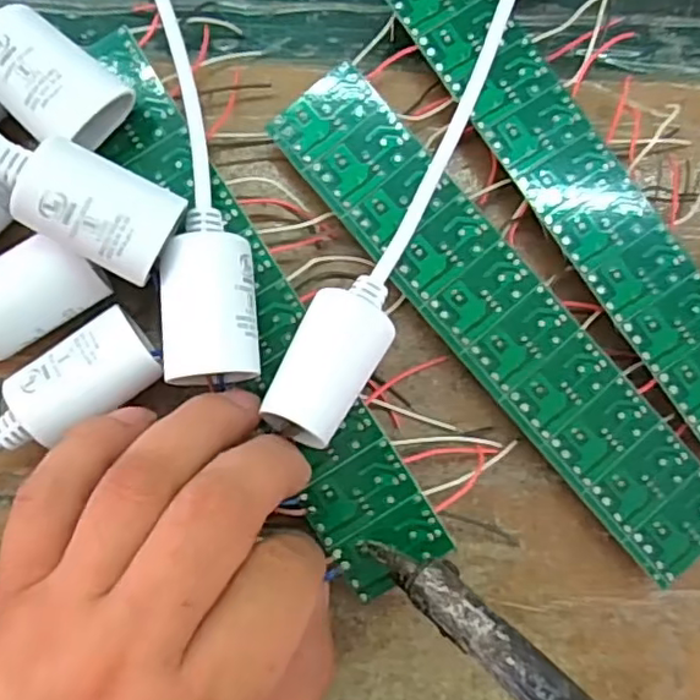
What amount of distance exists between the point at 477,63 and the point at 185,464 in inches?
6.64

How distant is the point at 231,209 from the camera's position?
0.24 m

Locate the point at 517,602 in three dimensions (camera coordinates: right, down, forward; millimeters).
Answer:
(57, 86, 249)

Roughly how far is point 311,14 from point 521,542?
0.21 metres

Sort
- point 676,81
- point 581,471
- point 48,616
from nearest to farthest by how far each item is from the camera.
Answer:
point 48,616 → point 581,471 → point 676,81

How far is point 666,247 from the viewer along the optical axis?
24.8cm

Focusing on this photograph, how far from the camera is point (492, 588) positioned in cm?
24.8

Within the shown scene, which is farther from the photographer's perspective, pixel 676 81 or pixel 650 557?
pixel 676 81

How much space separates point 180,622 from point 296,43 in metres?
0.20

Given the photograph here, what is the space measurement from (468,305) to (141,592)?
0.14 metres

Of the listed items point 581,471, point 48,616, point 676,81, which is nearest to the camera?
point 48,616

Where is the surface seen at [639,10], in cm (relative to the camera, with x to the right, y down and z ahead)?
(11.4, -13.3, 27.7)

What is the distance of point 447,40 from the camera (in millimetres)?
251

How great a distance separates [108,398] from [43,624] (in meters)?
0.07

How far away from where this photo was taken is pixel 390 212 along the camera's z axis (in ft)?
0.80

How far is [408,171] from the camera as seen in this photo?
24.4cm

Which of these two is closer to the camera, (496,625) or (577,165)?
(496,625)

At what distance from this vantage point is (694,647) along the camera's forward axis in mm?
253

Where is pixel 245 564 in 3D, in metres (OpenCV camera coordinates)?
(-0.026, 0.053, 0.181)

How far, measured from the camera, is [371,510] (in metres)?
0.23

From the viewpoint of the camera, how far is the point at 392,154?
244mm

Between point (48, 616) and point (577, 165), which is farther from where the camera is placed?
point (577, 165)
